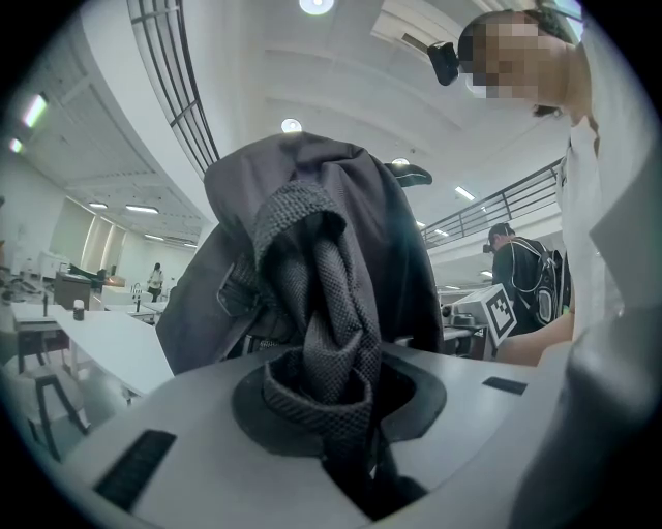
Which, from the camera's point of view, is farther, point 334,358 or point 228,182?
point 228,182

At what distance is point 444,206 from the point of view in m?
4.822

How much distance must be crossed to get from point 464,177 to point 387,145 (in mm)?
2771

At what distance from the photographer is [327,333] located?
0.074 meters

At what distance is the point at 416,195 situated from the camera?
4.774m

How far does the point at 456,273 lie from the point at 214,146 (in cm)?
689.6

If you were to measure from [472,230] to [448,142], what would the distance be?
8.485ft

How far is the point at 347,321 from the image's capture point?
2.80 inches

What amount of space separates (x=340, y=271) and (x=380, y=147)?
5.153 m

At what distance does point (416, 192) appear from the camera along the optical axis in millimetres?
4677

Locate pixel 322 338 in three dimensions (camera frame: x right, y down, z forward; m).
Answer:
(-0.005, 0.037, 0.072)

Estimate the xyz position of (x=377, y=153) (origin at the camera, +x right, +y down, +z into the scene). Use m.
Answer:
(1.309, -3.243, 3.920)

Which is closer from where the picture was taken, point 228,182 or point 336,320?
point 336,320

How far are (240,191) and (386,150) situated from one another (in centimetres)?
516.5

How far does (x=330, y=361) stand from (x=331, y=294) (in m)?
0.031

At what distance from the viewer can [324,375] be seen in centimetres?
6.3

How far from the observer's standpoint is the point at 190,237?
3938mm

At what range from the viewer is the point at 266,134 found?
3.555m

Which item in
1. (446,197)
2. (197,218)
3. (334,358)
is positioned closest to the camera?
(334,358)

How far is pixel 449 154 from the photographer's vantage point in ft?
10.964

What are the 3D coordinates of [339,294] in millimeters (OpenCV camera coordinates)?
(4, 15, 73)

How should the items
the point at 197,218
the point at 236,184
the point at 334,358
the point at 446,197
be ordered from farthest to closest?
the point at 446,197 → the point at 197,218 → the point at 236,184 → the point at 334,358

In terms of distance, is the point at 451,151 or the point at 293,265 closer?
the point at 293,265
